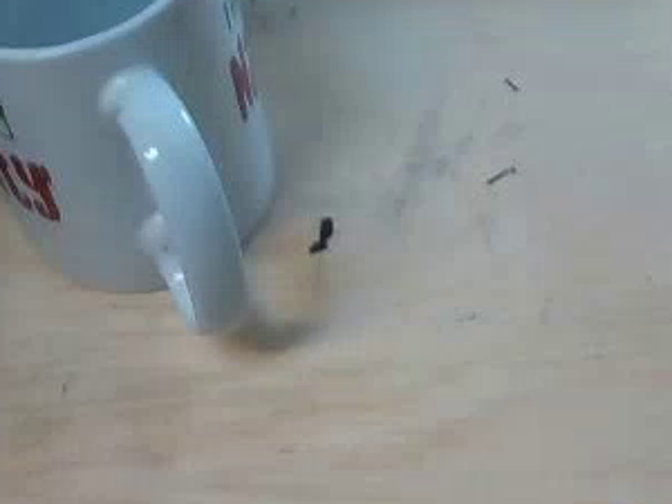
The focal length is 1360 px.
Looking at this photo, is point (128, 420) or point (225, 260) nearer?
point (225, 260)

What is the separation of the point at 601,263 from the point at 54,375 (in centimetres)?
15.5

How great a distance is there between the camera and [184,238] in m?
0.330

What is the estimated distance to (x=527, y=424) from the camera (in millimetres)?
351

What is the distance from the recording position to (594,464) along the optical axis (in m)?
0.341

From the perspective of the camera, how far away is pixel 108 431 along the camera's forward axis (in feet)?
1.204

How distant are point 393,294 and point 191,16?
0.098 metres

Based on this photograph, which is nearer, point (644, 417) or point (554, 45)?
point (644, 417)

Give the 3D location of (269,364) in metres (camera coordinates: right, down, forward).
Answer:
(-0.018, 0.031, 0.374)

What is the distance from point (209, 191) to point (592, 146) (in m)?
0.133

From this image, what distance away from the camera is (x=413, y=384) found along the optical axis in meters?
0.363

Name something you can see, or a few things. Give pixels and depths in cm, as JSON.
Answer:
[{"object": "white mug", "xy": [95, 52], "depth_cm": 32.2}]

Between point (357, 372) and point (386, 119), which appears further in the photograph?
point (386, 119)

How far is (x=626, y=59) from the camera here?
426 mm

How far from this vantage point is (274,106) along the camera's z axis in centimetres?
43.5

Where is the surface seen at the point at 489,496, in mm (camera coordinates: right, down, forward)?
(38, 61, 340)

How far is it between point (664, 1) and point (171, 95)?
0.184m

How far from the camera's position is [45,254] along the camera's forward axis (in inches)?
15.56
